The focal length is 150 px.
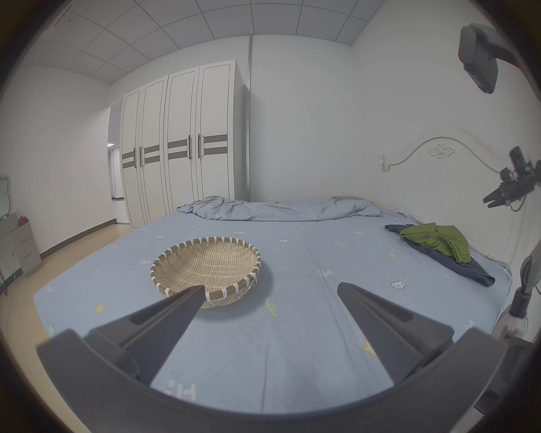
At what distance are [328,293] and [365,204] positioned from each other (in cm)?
97.2

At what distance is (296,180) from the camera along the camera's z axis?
6.039ft

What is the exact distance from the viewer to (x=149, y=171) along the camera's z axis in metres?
1.292

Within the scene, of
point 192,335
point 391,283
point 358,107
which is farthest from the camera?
point 358,107

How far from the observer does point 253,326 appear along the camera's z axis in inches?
9.69

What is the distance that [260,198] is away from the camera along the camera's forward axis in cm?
190.4

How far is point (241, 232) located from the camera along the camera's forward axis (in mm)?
699

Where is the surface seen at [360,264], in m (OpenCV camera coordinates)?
(0.300, 0.160, 0.434)

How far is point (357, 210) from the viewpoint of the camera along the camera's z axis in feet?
3.340

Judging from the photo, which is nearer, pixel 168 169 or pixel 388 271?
pixel 388 271

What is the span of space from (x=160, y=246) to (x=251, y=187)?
145.3 centimetres

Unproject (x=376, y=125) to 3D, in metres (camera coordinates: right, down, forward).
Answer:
(1.180, -1.025, 1.250)

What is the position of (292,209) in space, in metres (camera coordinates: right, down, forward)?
(0.138, -0.051, 0.959)

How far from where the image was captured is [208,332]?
0.221m

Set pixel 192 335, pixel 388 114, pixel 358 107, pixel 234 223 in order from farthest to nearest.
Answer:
pixel 358 107, pixel 388 114, pixel 234 223, pixel 192 335

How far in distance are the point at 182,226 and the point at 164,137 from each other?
1.147m

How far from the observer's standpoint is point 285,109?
1.574 m

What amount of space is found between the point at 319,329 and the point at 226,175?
4.486 ft

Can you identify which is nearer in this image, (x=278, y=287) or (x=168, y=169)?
(x=278, y=287)

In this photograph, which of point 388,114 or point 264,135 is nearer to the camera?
point 388,114

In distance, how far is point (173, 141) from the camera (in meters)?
1.218

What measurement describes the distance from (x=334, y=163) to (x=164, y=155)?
79.25 inches

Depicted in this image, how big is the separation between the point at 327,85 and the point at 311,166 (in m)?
1.148
